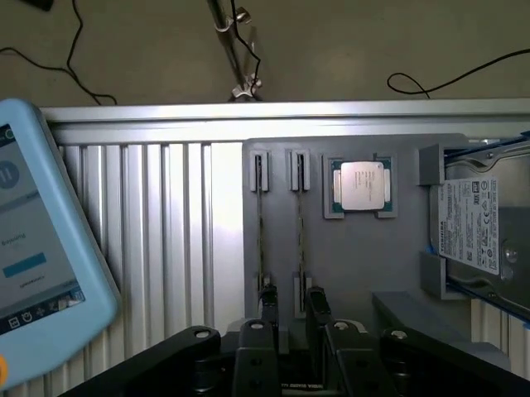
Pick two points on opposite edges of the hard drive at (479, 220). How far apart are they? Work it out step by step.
Physical size ~ 10.3 cm
Edges: (479, 148), (479, 297)
Apparent size = 297 - 148 = 149 px
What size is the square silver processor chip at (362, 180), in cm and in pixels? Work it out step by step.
Physical size ~ 4.1 cm
Edges: (362, 161), (362, 209)
Apparent size = 209 - 161 = 48 px
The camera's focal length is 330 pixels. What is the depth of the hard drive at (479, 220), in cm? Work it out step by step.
Distance = focal length * physical size / apparent size = 330 * 10.3 / 149 = 22.8 cm
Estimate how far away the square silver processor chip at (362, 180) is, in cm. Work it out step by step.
Distance = focal length * physical size / apparent size = 330 * 4.1 / 48 = 28.2 cm
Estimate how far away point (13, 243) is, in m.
0.276
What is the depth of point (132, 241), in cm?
30.9
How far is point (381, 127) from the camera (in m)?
0.300
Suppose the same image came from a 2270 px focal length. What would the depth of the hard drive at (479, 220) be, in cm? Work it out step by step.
Distance = focal length * physical size / apparent size = 2270 * 10.3 / 149 = 156.9 cm
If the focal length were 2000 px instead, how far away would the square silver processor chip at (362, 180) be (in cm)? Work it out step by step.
Distance = focal length * physical size / apparent size = 2000 * 4.1 / 48 = 170.8 cm
